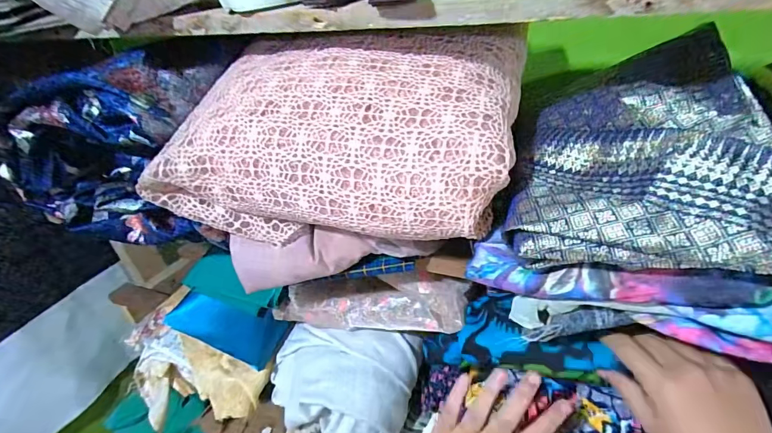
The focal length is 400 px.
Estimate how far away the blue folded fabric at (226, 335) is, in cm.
51.5
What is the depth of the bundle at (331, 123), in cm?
37.9
